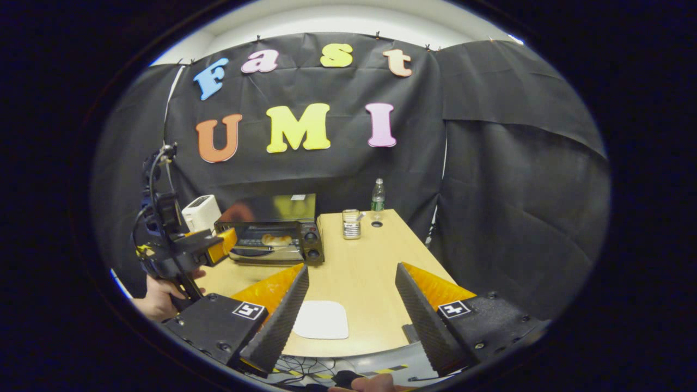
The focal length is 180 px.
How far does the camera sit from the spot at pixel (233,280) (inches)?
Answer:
17
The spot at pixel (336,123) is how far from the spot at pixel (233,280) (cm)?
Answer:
96
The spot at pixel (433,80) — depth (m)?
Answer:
0.81
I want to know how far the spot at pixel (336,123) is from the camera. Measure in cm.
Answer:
88
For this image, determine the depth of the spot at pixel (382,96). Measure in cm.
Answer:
85
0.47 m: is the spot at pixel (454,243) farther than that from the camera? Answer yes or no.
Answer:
yes
